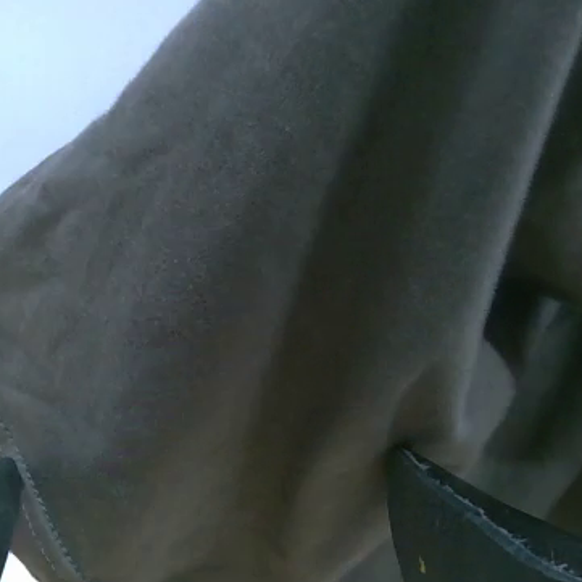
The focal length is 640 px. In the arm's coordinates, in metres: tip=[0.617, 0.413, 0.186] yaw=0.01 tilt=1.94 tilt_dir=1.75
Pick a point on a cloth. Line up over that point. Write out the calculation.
Cloth: pixel (336, 242)
Going straight down, the gripper lands at: (200, 467)
Offset right in the image ~ 0.005 m
Offset up in the image ~ -0.002 m
Image right, in the arm's axes = (cos(yaw), sin(yaw)) = (cos(0.01), sin(0.01)) = (1.000, 0.010)
Image up, in the arm's axes = (-sin(yaw), cos(yaw)) = (-0.010, 1.000)
Move = offset right * image right + offset up * image up = 0.005 * (1.000, 0.010) + (-0.002) * (-0.010, 1.000) = (0.005, -0.002) m
Goal = tip + move = (0.617, 0.413) + (0.005, -0.002) = (0.622, 0.411) m
Length of the move = sqrt(0.005**2 + (-0.002)**2) = 0.005 m
Lined up before the move (within 0.02 m)? 0.005 < 0.02, so yes
